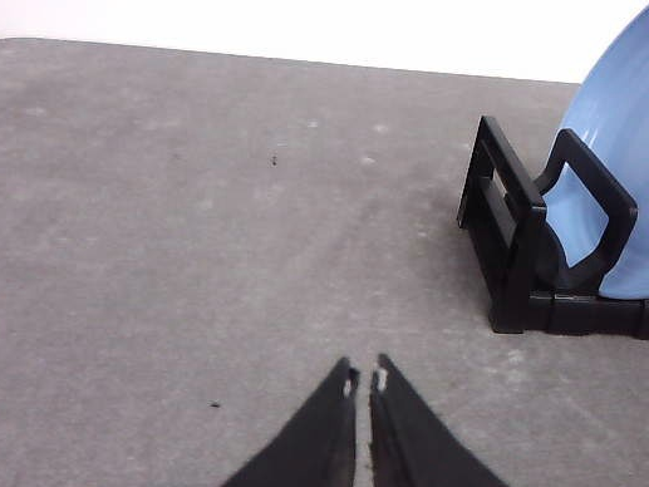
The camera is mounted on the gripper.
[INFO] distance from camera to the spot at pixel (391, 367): 26.6 cm
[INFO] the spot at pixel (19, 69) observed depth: 60.6 cm
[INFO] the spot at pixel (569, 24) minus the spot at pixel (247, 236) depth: 29.2 cm
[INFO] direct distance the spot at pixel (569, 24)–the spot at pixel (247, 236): 51.8 cm
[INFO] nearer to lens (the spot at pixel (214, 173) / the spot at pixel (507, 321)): the spot at pixel (507, 321)
